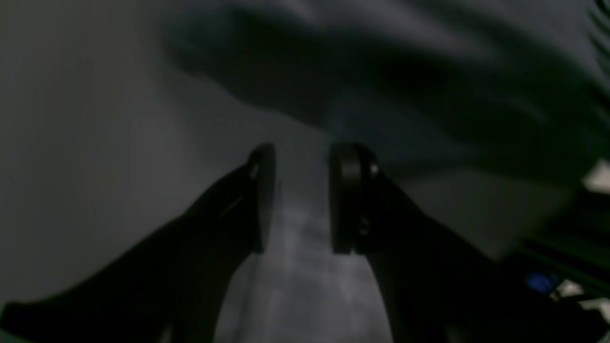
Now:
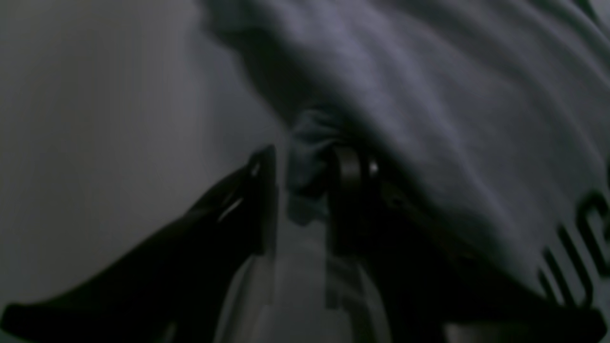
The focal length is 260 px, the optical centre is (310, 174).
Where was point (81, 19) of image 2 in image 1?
out of view
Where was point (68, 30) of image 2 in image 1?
out of view
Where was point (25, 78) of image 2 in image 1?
out of view
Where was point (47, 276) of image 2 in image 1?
[46, 32]
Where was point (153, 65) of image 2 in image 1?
out of view
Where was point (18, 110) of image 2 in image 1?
out of view
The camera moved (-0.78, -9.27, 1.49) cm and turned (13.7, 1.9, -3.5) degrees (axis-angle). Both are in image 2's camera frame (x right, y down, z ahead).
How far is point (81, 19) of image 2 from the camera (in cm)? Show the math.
In image 1: out of view, so can't triangulate
Estimated depth ≈ 13.0 cm
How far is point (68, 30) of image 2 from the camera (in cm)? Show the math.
In image 1: out of view, so can't triangulate
Estimated depth ≈ 12.8 cm
